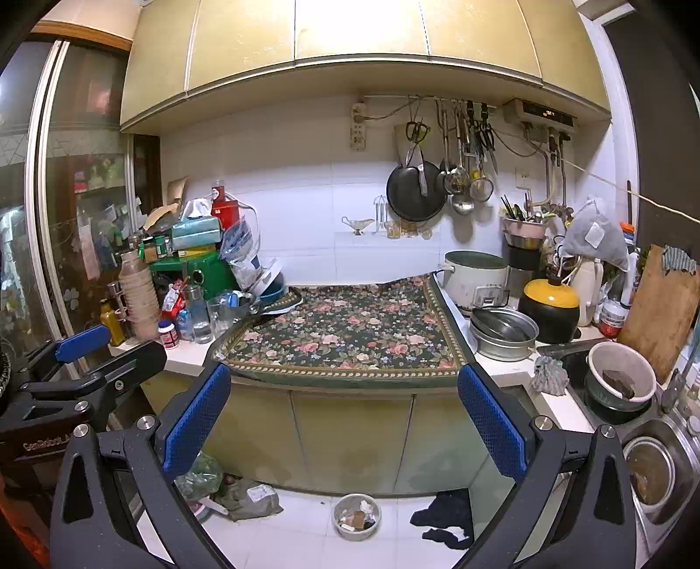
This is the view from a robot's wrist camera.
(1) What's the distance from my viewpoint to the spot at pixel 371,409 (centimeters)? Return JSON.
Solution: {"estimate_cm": 66}
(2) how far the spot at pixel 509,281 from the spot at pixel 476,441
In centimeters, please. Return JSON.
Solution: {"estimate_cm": 61}
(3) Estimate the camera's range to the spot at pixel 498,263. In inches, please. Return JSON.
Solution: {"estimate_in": 33}
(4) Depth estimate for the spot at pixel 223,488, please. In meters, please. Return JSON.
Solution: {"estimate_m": 0.85}
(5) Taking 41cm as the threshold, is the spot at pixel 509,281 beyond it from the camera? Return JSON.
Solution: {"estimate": true}
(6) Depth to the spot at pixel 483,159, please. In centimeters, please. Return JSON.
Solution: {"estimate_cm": 80}
